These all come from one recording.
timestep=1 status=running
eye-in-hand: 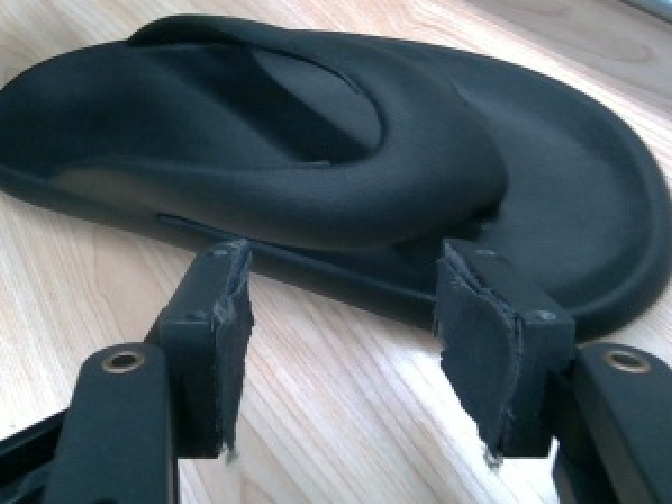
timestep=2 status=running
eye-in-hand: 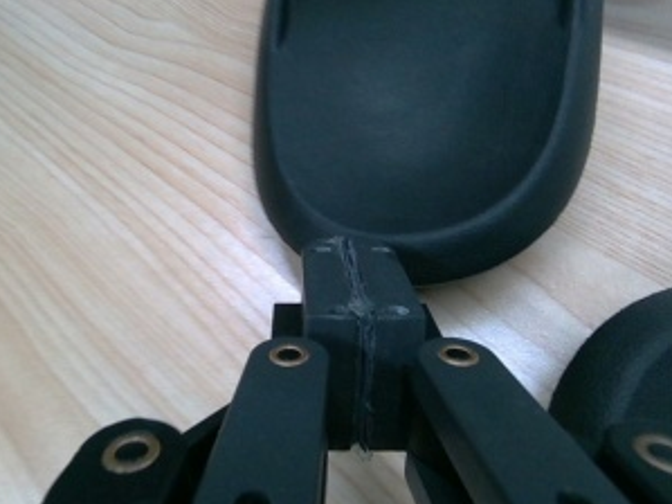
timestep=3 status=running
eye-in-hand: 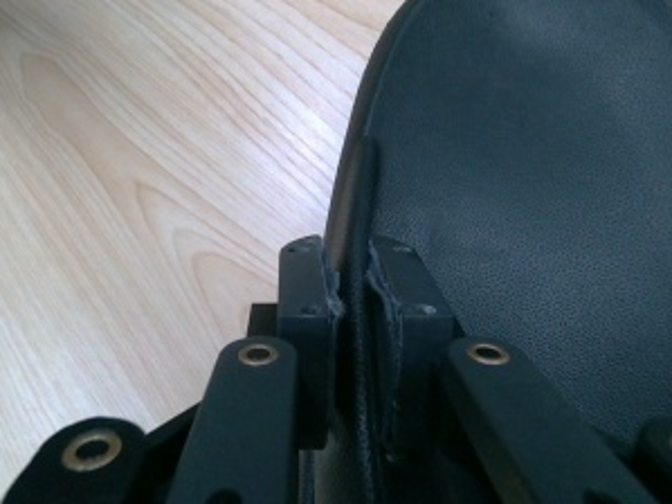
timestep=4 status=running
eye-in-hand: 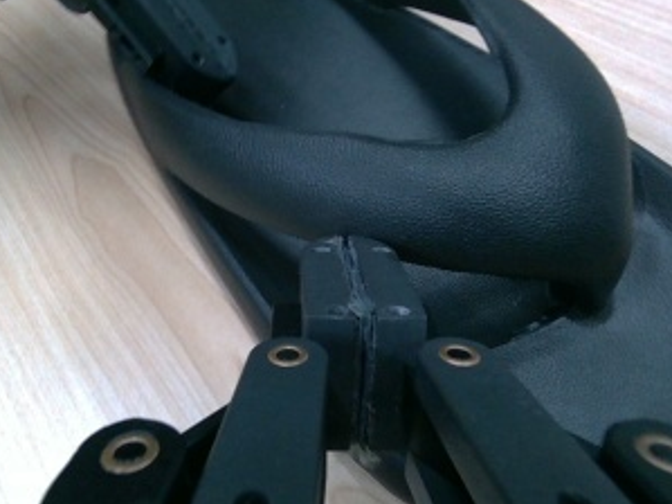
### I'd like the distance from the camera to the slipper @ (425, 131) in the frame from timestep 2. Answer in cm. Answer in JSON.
{"result_cm": 12.0}

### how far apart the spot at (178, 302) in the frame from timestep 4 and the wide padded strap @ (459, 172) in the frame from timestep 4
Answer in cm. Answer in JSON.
{"result_cm": 11.2}

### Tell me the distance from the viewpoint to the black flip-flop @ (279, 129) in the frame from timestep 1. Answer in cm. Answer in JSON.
{"result_cm": 17.1}

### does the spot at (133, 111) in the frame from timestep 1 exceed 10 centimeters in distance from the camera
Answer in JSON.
{"result": true}

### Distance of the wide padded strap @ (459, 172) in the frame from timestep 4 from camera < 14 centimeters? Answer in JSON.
{"result": true}

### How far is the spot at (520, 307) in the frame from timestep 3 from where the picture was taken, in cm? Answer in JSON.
{"result_cm": 11.8}

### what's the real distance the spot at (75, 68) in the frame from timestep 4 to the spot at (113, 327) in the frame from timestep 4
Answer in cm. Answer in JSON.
{"result_cm": 14.3}

